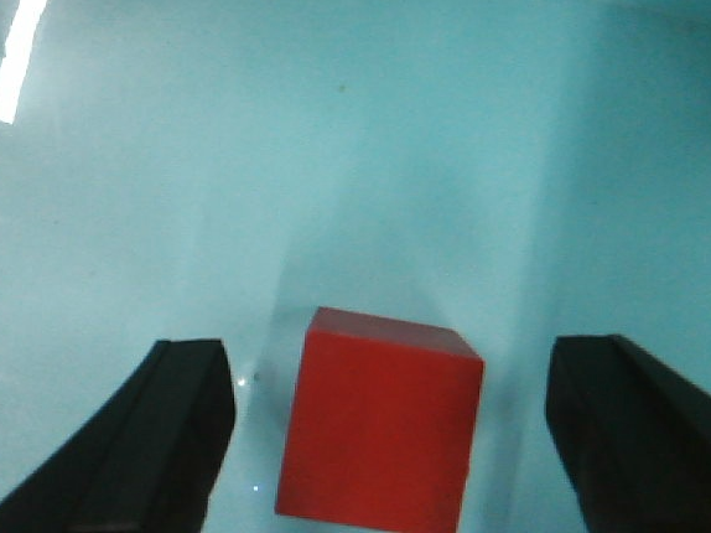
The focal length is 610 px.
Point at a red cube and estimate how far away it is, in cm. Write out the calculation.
Location: (385, 414)
Opposite edges: (291, 409), (472, 439)
Span in the image = √((472 − 291)² + (439 − 409)²) = 183 px
Physical span ≈ 3.5 cm
Depth = focal length × physical span / span in the image = 610 × 3.5 / 183 = 11.7 cm
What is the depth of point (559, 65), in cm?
16.6
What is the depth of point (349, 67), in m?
0.162
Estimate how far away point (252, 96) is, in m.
0.160
